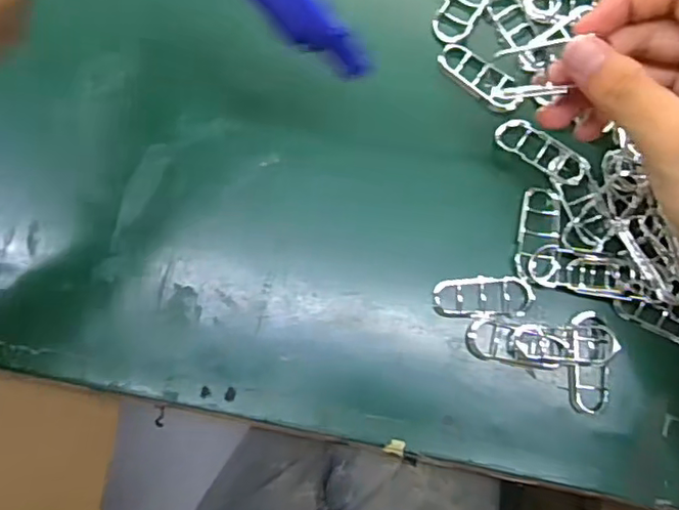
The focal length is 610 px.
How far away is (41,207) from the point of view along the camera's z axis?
1.140 ft

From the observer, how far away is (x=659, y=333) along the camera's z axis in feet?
1.044

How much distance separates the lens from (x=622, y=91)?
0.233 metres

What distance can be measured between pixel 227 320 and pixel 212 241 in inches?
1.77

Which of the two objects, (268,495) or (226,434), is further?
(226,434)

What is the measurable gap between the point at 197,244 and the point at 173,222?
19 mm

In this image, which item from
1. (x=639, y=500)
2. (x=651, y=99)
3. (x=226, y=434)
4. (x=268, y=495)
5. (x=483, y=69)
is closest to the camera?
(x=651, y=99)

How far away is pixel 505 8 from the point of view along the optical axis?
1.160 feet

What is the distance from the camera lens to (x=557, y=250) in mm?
328

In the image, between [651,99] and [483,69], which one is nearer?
[651,99]

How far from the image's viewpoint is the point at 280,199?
34.4 cm

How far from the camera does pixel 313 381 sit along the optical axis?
0.327m

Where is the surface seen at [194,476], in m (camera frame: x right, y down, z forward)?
(-0.154, 0.236, 0.660)

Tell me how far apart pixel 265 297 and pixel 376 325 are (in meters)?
0.063

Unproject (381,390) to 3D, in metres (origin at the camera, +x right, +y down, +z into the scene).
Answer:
(0.023, 0.073, 0.327)

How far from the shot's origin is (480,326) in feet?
1.068

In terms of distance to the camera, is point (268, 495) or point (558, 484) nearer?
point (558, 484)

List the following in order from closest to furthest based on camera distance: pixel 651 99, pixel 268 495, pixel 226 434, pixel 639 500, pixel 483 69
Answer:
pixel 651 99, pixel 639 500, pixel 483 69, pixel 268 495, pixel 226 434

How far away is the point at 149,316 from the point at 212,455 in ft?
1.247

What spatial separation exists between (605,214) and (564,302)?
0.175ft

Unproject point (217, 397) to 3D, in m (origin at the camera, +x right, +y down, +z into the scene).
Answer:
(-0.065, 0.076, 0.328)

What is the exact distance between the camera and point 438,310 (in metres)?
0.329
